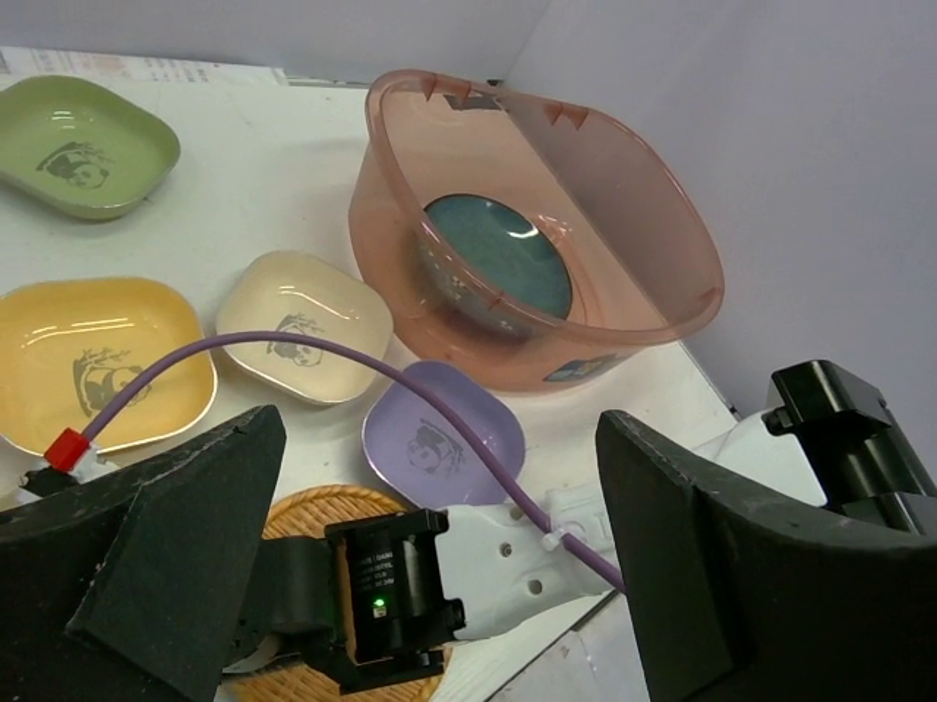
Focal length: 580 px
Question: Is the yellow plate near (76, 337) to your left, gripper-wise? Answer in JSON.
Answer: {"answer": true}

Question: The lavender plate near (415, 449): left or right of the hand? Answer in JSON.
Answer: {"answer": "left"}

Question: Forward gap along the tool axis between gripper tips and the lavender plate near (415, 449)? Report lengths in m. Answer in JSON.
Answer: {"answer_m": 0.187}

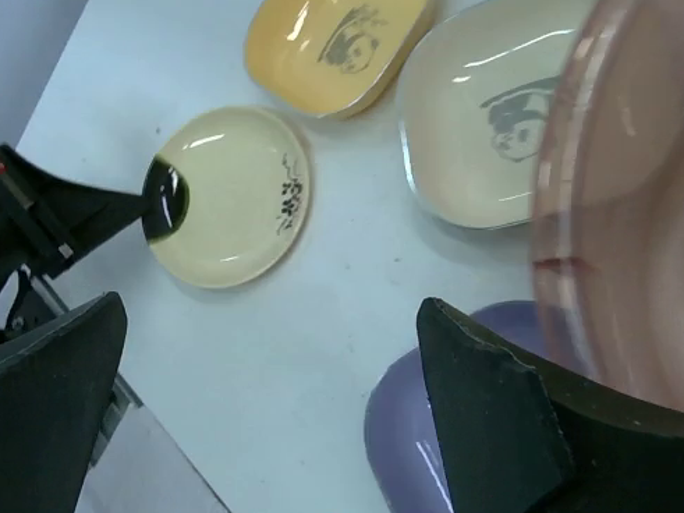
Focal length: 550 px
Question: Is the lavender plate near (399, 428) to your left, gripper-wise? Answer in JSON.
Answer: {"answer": false}

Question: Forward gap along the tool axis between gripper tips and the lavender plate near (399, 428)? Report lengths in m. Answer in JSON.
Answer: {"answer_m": 0.042}

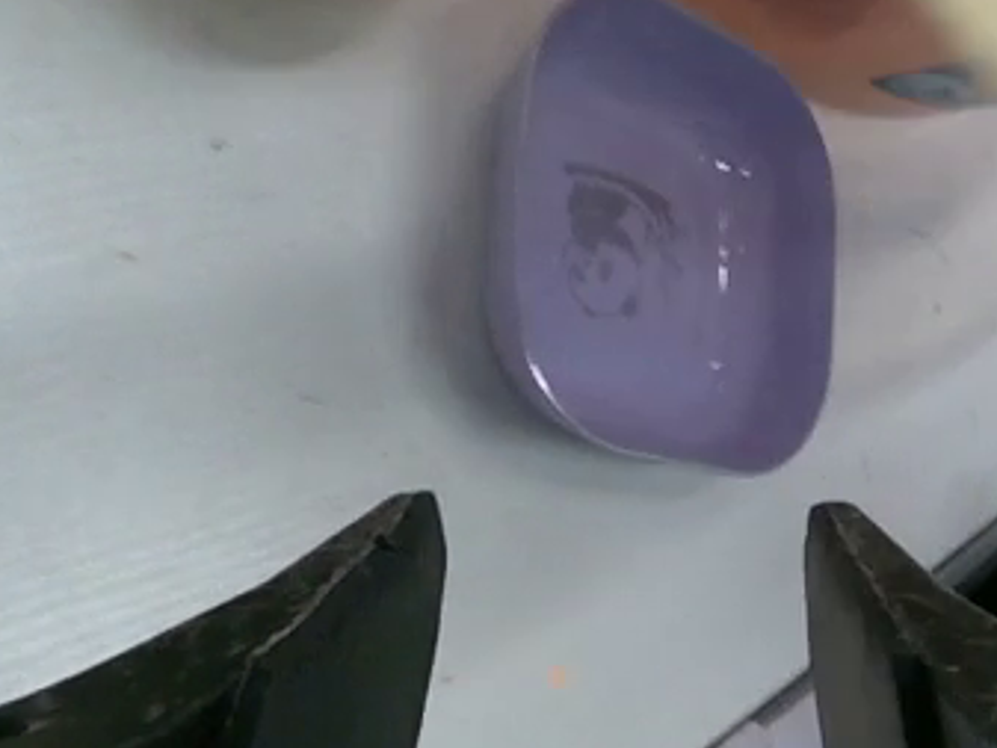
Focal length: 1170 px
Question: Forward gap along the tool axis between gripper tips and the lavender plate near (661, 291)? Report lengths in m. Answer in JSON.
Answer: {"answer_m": 0.194}

